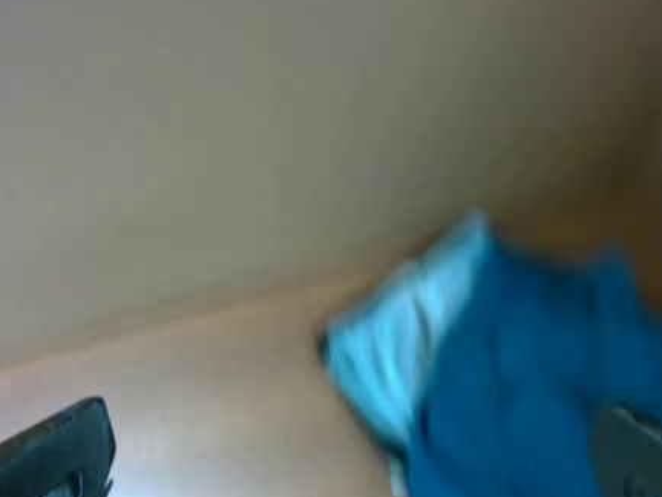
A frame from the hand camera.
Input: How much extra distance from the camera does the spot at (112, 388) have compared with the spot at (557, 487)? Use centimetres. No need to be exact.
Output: ~27 centimeters.
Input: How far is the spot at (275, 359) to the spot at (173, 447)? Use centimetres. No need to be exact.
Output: ~14 centimeters.
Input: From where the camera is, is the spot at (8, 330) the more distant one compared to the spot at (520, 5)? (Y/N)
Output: Y.
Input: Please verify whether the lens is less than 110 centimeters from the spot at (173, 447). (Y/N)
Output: Y.
